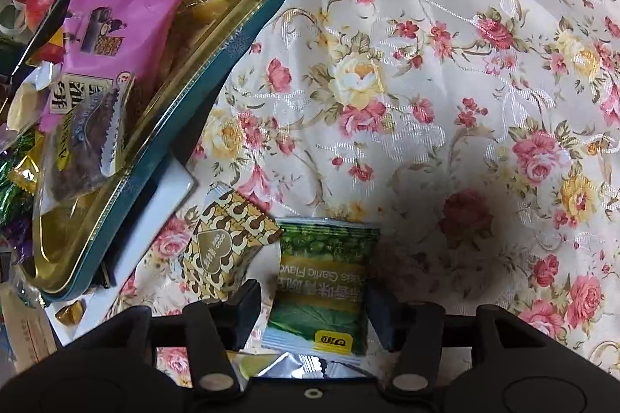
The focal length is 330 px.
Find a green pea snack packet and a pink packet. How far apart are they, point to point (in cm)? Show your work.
Green pea snack packet: pixel (323, 284), depth ≈ 15.9 cm
Pink packet: pixel (116, 36), depth ≈ 14.2 cm
Difference across the image ≈ 17.6 cm
Depth difference = 15.9 - 14.2 = 1.7 cm
Straight-line distance = sqrt(difference across the image^2 + depth difference^2) = sqrt(17.6^2 + 1.7^2) = 17.7 cm
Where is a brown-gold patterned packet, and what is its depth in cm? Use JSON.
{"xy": [223, 252], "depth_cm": 16.9}
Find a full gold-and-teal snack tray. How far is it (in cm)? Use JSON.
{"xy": [139, 169], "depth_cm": 16.1}
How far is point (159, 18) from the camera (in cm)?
14.6
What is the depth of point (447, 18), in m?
0.148
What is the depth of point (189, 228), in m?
0.192
